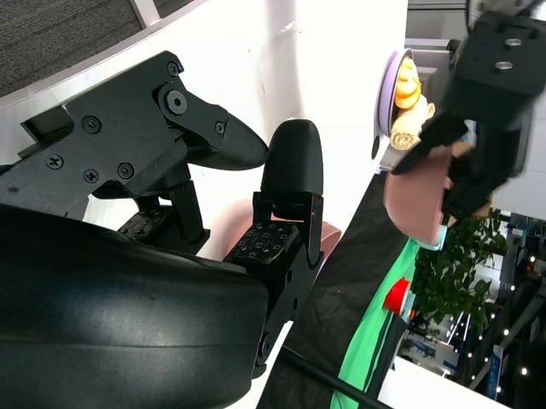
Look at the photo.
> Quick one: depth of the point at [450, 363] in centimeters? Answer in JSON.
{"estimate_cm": 519.4}
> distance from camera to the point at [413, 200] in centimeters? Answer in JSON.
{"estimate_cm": 34.6}
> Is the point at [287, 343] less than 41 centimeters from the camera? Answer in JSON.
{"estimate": false}
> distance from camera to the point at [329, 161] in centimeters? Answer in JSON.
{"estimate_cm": 55.9}
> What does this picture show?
A sideways view from a robot's wrist shows black gripper fingers over a white table, with another dark robot gripper holding a pink object near a round container of food-like items, and a leafy plant and green cloth in the background.
